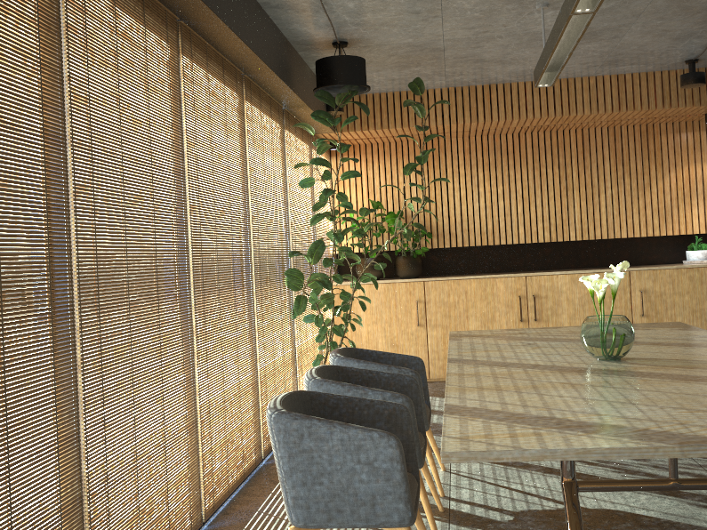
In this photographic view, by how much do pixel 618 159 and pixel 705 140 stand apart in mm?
1087

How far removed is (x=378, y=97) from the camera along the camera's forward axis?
9.22m

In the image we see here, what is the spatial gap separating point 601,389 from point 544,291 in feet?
20.2

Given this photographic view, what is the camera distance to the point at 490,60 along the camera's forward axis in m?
7.90

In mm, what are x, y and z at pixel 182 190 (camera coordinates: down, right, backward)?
(-441, -1011, -4673)

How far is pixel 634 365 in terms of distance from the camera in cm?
417

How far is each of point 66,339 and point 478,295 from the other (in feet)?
22.8

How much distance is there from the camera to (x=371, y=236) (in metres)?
10.6

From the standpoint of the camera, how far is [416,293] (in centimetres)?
974

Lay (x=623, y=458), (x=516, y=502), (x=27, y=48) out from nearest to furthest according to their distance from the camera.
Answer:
1. (x=623, y=458)
2. (x=27, y=48)
3. (x=516, y=502)

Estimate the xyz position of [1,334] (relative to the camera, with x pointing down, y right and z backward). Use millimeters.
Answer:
(242, -1223, -2761)

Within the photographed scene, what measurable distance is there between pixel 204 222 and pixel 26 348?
2.21m

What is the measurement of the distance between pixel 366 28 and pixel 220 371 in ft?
10.3

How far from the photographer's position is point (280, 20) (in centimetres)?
625

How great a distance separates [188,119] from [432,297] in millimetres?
5428

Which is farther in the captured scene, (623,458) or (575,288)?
(575,288)

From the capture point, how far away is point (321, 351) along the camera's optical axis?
357 inches

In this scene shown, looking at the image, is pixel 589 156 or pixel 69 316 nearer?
pixel 69 316

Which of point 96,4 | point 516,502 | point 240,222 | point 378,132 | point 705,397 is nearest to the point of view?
point 705,397

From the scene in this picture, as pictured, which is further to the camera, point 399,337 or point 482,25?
point 399,337

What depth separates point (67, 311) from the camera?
3.23 metres

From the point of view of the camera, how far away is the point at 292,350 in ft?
24.7

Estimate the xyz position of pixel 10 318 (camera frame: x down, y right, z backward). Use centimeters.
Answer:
(19, -122, -282)
